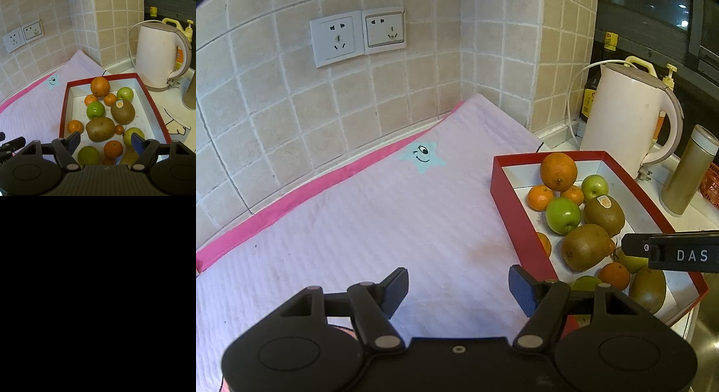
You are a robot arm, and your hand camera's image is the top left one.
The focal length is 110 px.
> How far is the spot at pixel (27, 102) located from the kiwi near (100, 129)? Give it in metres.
Best guess: 0.343m.
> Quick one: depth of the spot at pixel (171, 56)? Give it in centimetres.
28.4cm from the camera.
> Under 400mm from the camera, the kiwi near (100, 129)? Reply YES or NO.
YES
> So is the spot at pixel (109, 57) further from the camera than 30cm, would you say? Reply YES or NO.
YES
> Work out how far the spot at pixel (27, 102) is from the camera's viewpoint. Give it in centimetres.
Roughly 40.0cm.
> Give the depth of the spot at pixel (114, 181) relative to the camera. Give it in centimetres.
Roughly 4.2cm from the viewpoint.
